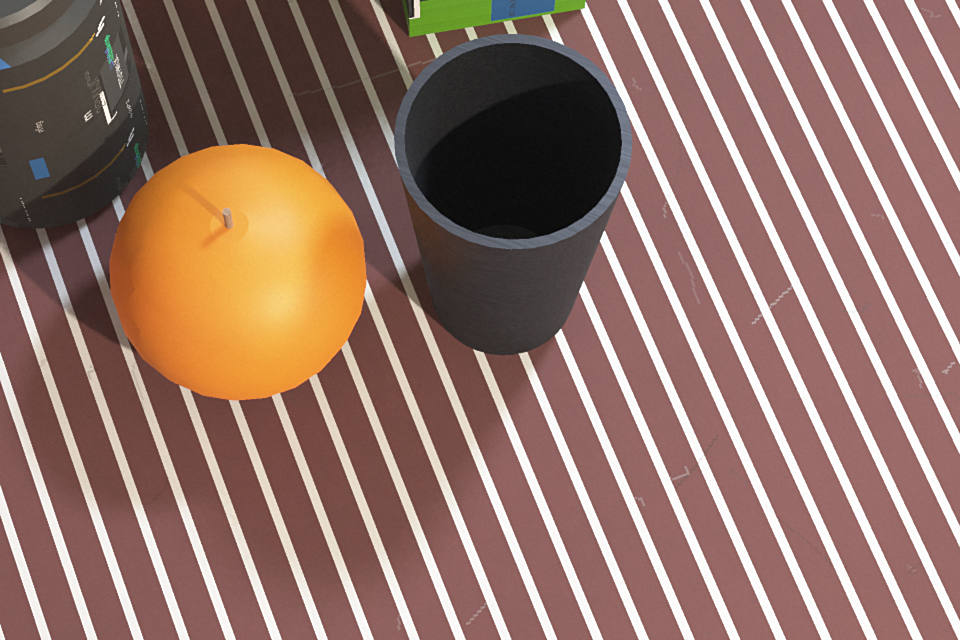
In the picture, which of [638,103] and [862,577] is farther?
[638,103]

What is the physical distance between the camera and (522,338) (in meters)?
0.78

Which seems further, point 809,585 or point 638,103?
point 638,103

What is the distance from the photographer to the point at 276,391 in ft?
2.47

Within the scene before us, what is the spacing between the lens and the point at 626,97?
2.716ft

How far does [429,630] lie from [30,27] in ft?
0.74

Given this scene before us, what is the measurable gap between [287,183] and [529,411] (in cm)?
11.5

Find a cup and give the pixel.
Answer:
[511,177]

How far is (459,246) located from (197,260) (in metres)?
0.09

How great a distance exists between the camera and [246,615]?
0.76 meters

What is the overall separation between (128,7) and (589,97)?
0.20 metres

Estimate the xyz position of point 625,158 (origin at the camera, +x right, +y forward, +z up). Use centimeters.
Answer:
(4.2, 69.3, 4.7)

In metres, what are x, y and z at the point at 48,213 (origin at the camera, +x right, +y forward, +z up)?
(-0.142, 0.789, 0.035)

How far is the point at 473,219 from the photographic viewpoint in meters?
0.80

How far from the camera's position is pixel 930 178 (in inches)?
32.23

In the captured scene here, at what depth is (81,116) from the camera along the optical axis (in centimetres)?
74.2

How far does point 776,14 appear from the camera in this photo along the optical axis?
84.1 centimetres

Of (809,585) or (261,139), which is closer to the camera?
(809,585)
